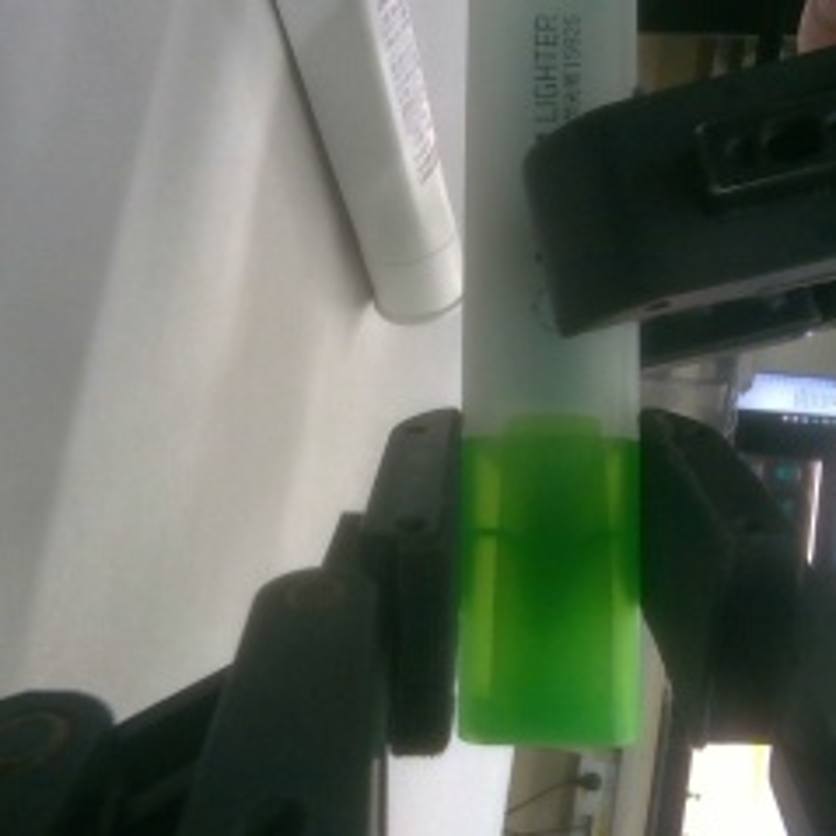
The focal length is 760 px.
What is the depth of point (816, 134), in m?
0.065
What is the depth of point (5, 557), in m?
0.100
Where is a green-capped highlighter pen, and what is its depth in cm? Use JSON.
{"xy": [547, 512], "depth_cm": 8.1}
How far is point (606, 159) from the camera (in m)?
0.069
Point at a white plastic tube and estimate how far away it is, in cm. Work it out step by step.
Pixel: (379, 141)
Edge pixels: (332, 167), (435, 133)
Size in pixels = sqrt((435 - 332)^2 + (167 - 133)^2) = 108 px
True size ≈ 2.4 cm
Depth = focal length * true size / size in pixels = 760 * 2.4 / 108 = 16.9 cm
